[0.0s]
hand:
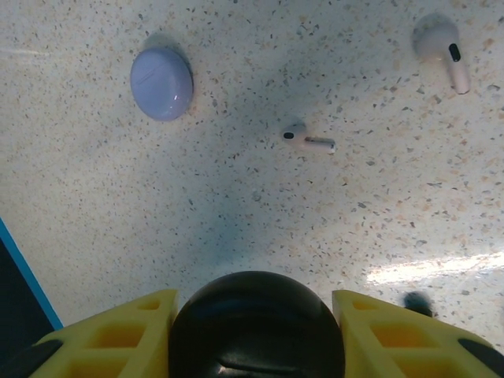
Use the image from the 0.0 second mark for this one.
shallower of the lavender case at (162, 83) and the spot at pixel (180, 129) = The lavender case at (162, 83)
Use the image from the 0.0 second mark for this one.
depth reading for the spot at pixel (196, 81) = 8.4 inches
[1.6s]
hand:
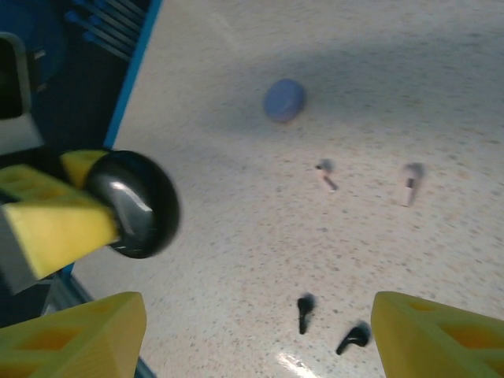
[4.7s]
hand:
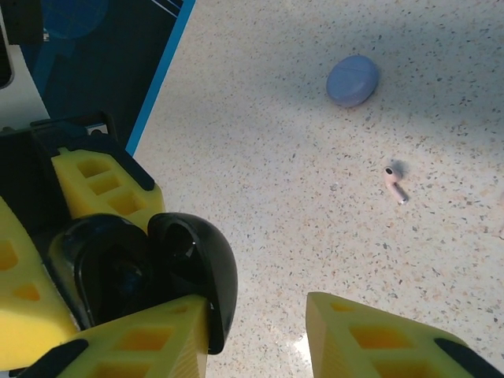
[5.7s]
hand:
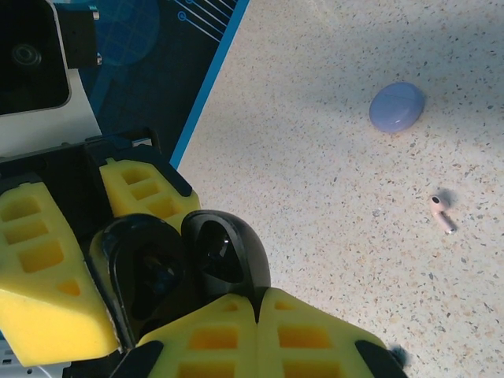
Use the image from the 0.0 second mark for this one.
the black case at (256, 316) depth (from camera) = 2.9 inches
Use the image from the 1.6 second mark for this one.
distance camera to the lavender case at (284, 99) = 13.6 inches
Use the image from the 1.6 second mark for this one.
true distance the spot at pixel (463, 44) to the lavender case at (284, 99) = 6.6 inches
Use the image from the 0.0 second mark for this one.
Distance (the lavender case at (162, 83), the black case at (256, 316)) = 6.9 inches
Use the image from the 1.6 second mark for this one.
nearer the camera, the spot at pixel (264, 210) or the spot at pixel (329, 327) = The spot at pixel (329, 327)
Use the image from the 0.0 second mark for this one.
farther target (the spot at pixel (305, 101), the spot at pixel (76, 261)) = The spot at pixel (76, 261)
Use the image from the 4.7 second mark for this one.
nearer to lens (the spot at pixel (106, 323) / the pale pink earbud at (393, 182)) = The spot at pixel (106, 323)
